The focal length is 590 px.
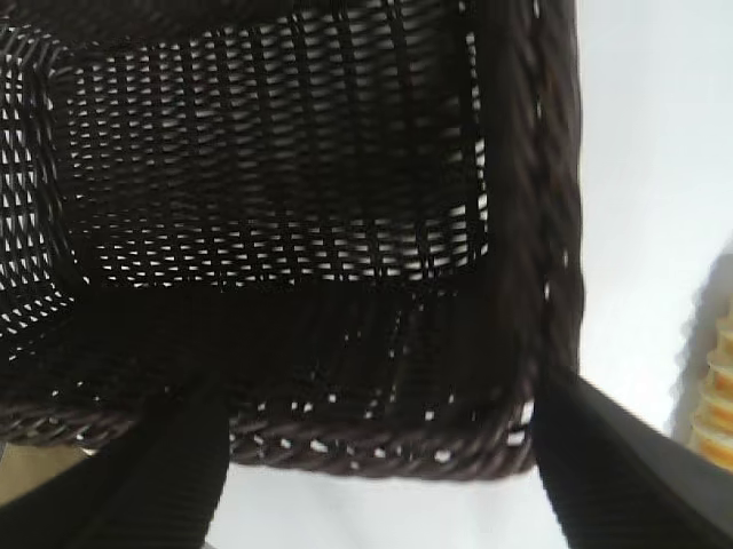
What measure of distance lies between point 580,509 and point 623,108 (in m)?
0.26

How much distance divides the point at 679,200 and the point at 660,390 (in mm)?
99

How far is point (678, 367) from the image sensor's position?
305 mm

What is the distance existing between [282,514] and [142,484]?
30.8 centimetres

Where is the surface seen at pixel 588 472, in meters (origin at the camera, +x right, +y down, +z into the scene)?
(0.036, 0.035, 0.097)

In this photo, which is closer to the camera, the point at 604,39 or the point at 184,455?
the point at 184,455

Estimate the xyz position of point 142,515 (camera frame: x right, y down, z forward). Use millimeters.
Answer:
(-31, 35, 81)

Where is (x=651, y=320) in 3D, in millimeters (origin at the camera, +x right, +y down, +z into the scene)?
(146, 31, 307)

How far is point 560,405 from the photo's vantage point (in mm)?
107

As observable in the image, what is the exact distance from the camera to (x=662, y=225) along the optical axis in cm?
30.4

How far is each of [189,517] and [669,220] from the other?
11.05 inches

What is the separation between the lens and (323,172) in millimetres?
257

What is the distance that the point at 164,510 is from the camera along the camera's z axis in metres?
0.09

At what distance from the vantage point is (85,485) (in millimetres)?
78

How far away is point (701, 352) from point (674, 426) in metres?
0.04

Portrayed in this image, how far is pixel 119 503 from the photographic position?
74 mm

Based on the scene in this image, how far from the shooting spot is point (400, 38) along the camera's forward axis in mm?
241

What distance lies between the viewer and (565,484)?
10.7cm

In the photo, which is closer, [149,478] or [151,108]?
[149,478]

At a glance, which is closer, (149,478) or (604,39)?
(149,478)

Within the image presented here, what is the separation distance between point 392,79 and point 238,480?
0.26 metres
